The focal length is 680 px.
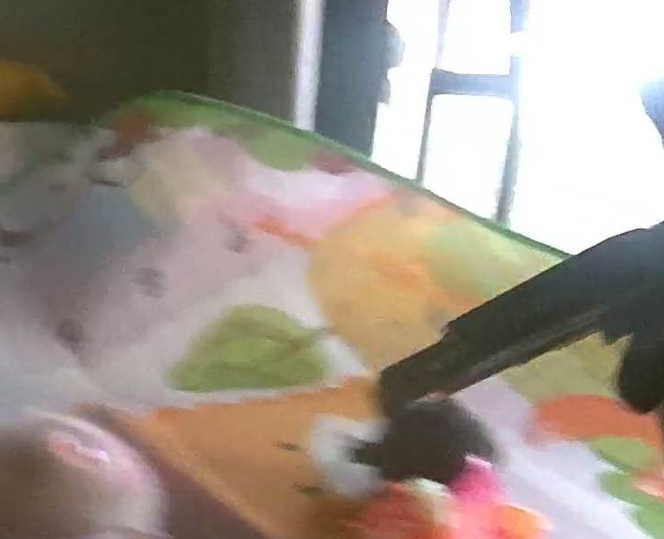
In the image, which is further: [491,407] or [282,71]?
[282,71]

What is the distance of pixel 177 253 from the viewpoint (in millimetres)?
692

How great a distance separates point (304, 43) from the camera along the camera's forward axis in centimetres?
109.2

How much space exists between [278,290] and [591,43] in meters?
2.39

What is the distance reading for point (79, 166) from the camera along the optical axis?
2.490 ft

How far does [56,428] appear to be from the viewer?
24.2 cm

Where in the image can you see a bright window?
(630, 78)

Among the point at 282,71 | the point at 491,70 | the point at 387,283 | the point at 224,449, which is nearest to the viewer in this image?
the point at 224,449

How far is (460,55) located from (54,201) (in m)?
2.81

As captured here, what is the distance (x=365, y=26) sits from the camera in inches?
51.88

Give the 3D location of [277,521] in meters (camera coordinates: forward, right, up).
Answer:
(0.371, -0.030, -0.144)

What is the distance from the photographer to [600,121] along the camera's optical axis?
2627 mm

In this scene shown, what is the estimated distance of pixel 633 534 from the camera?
16.64 inches

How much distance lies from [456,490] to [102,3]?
1.31 meters

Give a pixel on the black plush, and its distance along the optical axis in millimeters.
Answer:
(440, 445), 381 millimeters

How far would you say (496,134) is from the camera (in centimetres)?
302.5

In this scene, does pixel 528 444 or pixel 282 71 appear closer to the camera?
pixel 528 444

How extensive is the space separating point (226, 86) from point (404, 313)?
69.1 cm

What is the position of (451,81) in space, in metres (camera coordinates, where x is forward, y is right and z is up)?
(3.268, 0.604, 0.939)
